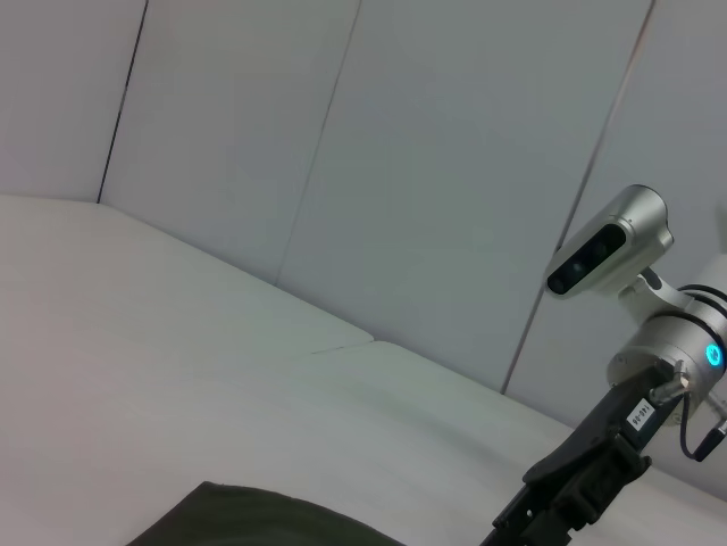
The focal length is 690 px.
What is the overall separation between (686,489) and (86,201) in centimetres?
99.1

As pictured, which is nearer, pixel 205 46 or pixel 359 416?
pixel 359 416

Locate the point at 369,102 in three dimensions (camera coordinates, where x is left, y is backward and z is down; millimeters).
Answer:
(-19, -987, -249)

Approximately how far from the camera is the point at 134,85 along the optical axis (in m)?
1.170

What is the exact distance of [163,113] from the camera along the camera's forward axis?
1.152 m

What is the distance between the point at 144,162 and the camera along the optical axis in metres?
1.176

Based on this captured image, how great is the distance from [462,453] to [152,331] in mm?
333

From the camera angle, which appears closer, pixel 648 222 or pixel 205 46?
pixel 648 222

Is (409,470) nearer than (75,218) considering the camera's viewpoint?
Yes

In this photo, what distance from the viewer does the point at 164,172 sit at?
116.1 centimetres

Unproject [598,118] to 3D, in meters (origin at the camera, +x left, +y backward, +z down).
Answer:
(-0.293, -0.845, -0.193)

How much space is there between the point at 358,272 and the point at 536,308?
0.260m

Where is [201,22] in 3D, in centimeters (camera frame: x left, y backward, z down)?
(24.5, -110.5, -40.6)

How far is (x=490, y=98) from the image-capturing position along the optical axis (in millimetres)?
907

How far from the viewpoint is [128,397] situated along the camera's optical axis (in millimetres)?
554

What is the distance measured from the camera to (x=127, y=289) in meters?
0.816

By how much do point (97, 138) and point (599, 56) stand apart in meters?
0.792

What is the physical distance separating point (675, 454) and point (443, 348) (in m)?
0.304

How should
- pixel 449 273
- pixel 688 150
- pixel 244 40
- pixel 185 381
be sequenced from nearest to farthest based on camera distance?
pixel 185 381, pixel 688 150, pixel 449 273, pixel 244 40

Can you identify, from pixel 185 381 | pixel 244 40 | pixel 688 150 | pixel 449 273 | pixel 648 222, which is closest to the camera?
pixel 648 222

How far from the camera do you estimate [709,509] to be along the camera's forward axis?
0.735 m

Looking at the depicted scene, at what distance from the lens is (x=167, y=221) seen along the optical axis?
1162mm

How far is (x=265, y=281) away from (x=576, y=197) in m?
0.479
